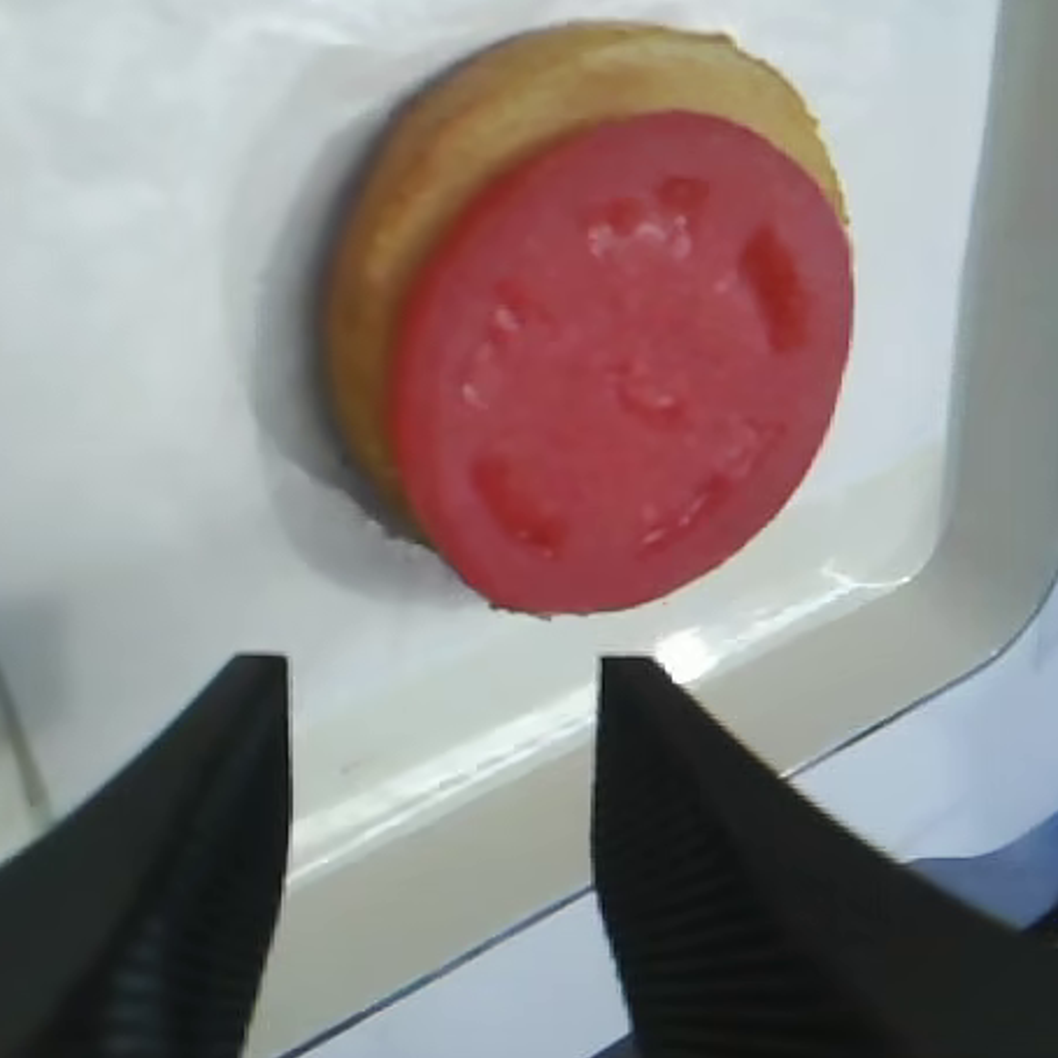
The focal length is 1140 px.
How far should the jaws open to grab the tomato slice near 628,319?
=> For the tomato slice near 628,319, the width is 0.079 metres.
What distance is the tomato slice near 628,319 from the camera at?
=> From the viewpoint of this photo, the tomato slice near 628,319 is 0.170 metres away.
